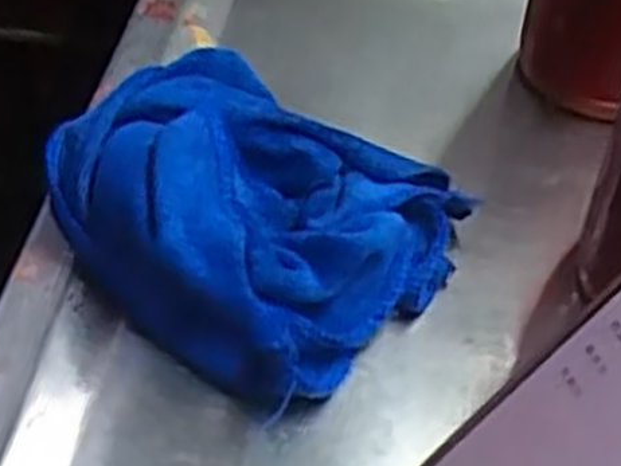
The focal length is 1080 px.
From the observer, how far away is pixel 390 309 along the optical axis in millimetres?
385

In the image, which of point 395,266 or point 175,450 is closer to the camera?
point 175,450

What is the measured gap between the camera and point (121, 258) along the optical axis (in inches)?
14.50

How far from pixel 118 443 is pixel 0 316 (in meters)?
0.07

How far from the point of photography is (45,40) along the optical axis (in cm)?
107.7

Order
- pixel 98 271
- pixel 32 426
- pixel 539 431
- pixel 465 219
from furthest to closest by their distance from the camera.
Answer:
pixel 465 219, pixel 98 271, pixel 32 426, pixel 539 431

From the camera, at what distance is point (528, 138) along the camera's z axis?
1.583ft

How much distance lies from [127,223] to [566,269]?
0.17 metres

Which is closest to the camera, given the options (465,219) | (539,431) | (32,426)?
(539,431)

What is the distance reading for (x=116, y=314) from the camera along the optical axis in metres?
0.38

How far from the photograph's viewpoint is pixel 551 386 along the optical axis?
0.28m

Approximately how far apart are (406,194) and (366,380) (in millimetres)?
72

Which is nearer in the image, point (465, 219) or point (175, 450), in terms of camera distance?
point (175, 450)

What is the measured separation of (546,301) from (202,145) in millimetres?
143

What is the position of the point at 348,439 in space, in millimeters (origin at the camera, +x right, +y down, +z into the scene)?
(12, 67, 361)

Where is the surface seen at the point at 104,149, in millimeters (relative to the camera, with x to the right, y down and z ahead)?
(-74, -30, 379)

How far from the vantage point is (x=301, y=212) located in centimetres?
40.6

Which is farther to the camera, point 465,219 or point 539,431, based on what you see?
point 465,219

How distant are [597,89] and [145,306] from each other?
8.93 inches

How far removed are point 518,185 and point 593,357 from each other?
194 millimetres

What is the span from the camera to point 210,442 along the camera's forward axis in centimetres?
35.5

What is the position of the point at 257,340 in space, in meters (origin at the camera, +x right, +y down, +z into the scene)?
(-0.017, 0.035, 0.354)

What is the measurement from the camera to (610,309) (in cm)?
27.2
